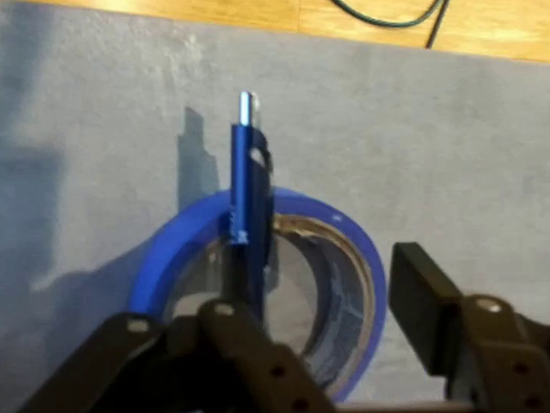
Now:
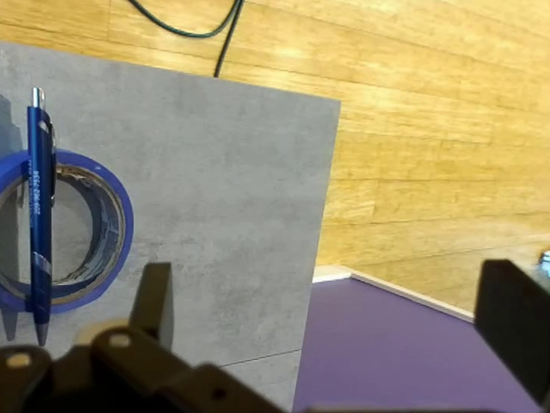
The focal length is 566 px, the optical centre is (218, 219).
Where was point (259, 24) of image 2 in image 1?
[475, 4]
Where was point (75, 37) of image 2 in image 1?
hidden
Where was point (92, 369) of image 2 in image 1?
on the gripper
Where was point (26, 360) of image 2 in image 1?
on the gripper
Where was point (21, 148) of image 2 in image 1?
[218, 188]
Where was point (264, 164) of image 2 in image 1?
out of view
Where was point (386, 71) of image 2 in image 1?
out of view
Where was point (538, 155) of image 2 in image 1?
out of view
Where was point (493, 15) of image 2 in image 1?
out of view
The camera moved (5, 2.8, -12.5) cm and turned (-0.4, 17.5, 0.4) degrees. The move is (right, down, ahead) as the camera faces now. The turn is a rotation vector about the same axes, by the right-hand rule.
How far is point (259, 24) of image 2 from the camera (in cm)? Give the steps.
Same point in image 1: (475, 4)
Lens distortion: small
Without the rotation = (475, 4) rotated by (0.4, -17.5, -0.4) degrees = (286, 16)
Shift in x = 286 − 259 = 27 px
Pixels from centre = 286 − 218 = 68 px
Depth = (focal length × move right − pixels from centre × move ahead) / shift = (566 × 5 − 68 × (-12.5)) / 27 = (2830 − (-850)) / 27 = 3680 / 27 = 136.3 cm
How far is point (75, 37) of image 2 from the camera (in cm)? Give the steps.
Same point in image 1: hidden, so can't triangulate
Depth by eye ≈ 112.0 cm
